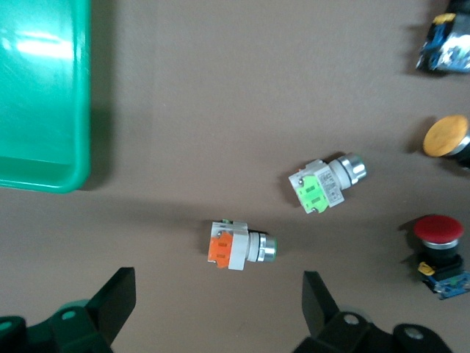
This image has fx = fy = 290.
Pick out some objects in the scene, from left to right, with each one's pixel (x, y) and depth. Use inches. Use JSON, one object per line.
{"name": "green plastic tray", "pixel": [45, 90], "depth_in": 9.6}
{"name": "orange and white switch", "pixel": [232, 243], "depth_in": 10.2}
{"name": "green and white switch", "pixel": [319, 186], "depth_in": 9.7}
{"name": "red push button", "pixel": [440, 229], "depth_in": 10.5}
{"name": "yellow push button", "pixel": [447, 134], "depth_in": 9.3}

